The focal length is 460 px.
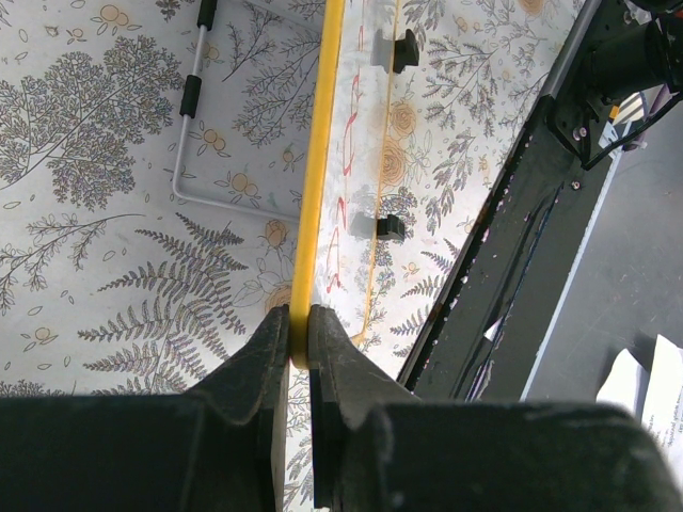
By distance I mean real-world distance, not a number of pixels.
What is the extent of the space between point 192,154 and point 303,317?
0.21 metres

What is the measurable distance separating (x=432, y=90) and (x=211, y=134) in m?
0.21

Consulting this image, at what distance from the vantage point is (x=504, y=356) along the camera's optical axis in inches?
17.40

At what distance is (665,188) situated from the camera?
59.4cm

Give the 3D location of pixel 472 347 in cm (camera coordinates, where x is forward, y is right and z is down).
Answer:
(42.6, 11.8, 8.3)

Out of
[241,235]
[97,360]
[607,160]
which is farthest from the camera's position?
[607,160]

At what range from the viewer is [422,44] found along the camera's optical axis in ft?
1.34

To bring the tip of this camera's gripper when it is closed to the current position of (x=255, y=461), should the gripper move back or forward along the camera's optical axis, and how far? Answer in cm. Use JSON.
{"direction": "back", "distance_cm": 9.9}

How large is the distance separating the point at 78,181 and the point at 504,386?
0.40 meters

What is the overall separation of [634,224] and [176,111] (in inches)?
20.62

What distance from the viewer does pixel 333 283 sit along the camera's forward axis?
0.593 feet

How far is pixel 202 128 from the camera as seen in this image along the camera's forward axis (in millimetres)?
308

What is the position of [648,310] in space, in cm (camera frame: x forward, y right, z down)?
(56.7, 36.5, 6.6)

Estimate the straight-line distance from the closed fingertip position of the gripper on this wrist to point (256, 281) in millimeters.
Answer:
182

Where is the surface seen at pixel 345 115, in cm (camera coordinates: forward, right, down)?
(16.9, 0.1, -5.2)

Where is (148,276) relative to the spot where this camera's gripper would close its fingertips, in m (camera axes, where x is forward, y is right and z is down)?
(0.139, -0.112, -0.007)

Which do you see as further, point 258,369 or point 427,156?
point 427,156

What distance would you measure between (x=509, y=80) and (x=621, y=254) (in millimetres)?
244

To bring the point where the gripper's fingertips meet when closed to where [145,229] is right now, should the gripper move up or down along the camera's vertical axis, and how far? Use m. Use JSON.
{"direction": "up", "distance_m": 0.037}

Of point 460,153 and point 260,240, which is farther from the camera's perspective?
point 460,153

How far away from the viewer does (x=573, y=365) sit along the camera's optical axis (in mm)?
495

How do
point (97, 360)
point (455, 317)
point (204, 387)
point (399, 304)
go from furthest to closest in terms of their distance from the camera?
point (455, 317) > point (399, 304) > point (97, 360) > point (204, 387)

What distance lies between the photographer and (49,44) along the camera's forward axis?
0.862 feet

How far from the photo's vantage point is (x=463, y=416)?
0.113 ft

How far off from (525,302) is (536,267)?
1.51 inches

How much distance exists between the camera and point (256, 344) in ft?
0.34
